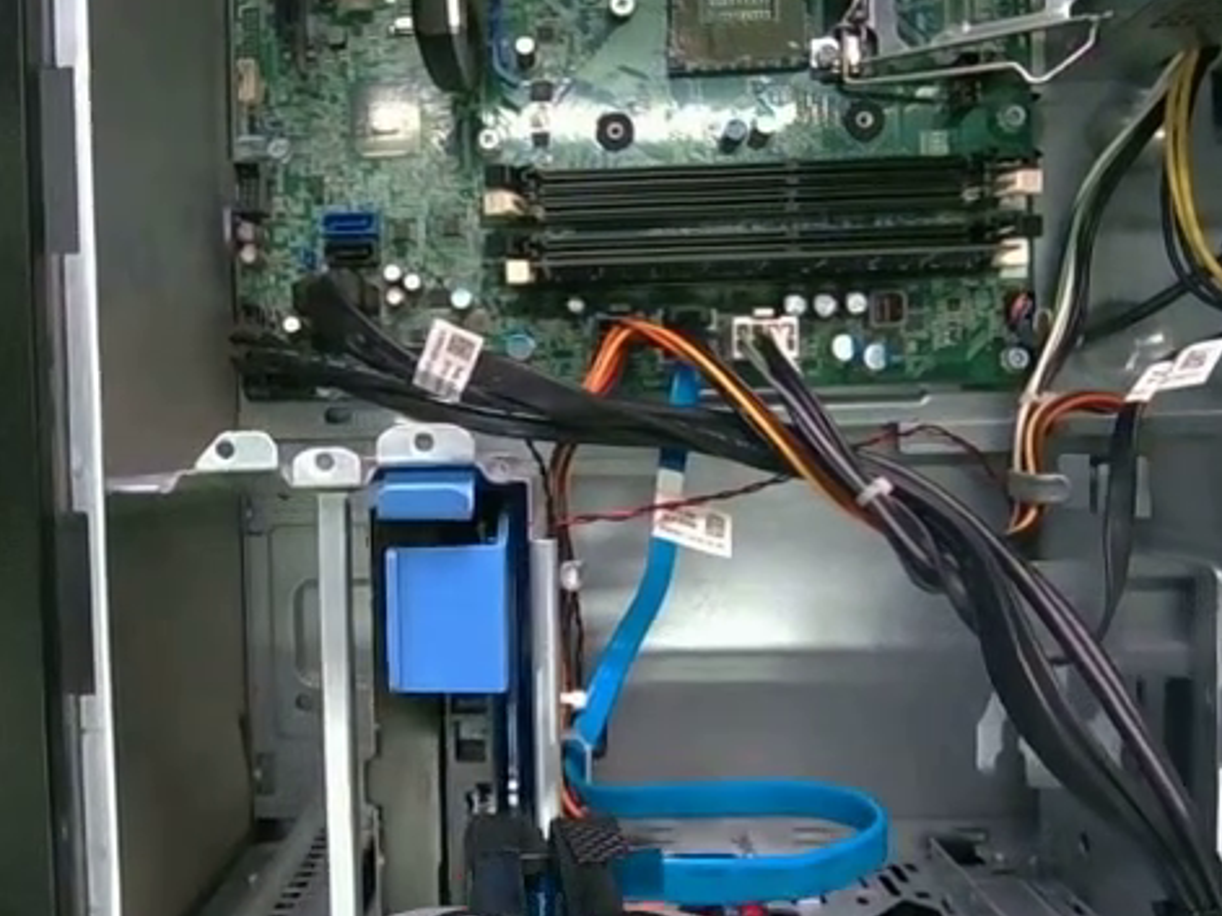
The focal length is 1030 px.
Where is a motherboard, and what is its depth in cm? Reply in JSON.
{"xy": [548, 105], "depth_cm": 31.9}
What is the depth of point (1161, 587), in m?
0.318
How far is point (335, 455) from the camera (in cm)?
18.4
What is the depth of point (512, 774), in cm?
19.3
